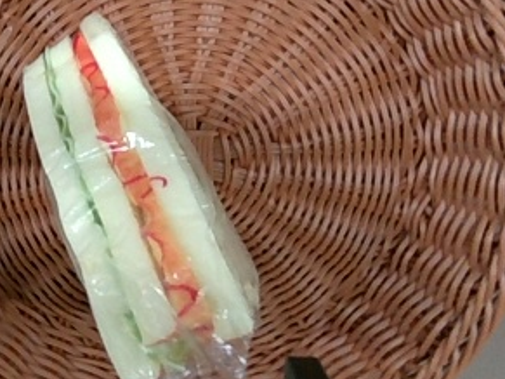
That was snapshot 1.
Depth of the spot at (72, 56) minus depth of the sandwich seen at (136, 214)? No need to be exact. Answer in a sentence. Relative to the camera, the spot at (72, 56) is deeper than the sandwich seen at (136, 214) by 0.04 m.
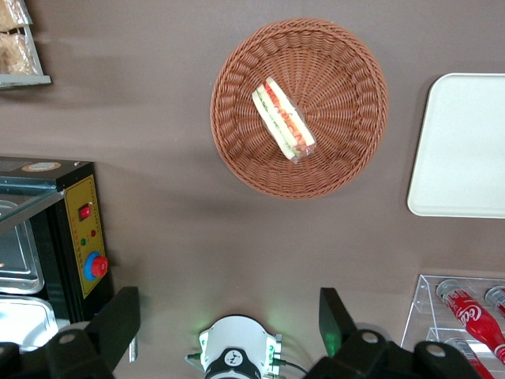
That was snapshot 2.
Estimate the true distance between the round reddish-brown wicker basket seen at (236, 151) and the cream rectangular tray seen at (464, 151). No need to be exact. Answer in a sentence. distance from the round reddish-brown wicker basket seen at (236, 151) to the cream rectangular tray seen at (464, 151) is roughly 0.42 m
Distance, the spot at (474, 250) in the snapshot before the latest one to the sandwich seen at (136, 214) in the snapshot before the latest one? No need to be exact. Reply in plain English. Straight-line distance, the spot at (474, 250) in the snapshot before the latest one to the sandwich seen at (136, 214) in the snapshot before the latest one: 0.16 m.
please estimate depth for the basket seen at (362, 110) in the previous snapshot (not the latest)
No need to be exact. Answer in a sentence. The basket seen at (362, 110) in the previous snapshot (not the latest) lies at roughly 0.32 m from the camera.
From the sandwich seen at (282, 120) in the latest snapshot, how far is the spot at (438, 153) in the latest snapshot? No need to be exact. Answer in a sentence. The distance from the sandwich seen at (282, 120) in the latest snapshot to the spot at (438, 153) in the latest snapshot is 0.32 m.
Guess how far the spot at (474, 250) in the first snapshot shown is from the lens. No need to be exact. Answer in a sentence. From the look of it, the spot at (474, 250) in the first snapshot shown is 0.31 m from the camera.
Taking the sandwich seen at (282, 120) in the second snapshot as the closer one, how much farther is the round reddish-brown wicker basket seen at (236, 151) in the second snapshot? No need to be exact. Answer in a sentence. Measured from the camera, the round reddish-brown wicker basket seen at (236, 151) in the second snapshot sits behind the sandwich seen at (282, 120) in the second snapshot by 0.08 m.
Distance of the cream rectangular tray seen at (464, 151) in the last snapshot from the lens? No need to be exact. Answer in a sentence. From the lens, the cream rectangular tray seen at (464, 151) in the last snapshot is about 0.57 m away.
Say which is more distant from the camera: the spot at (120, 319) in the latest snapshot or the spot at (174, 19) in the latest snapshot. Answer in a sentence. In terms of distance to the camera, between the spot at (120, 319) in the latest snapshot and the spot at (174, 19) in the latest snapshot the larger belongs to the spot at (174, 19) in the latest snapshot.
